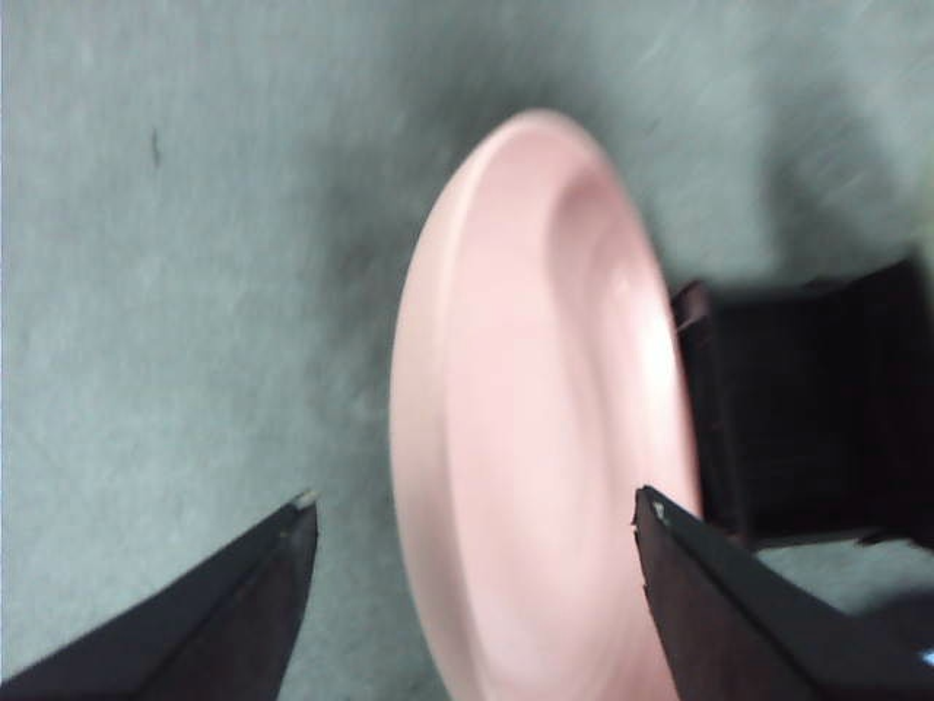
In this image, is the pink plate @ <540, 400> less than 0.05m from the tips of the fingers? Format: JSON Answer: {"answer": false}
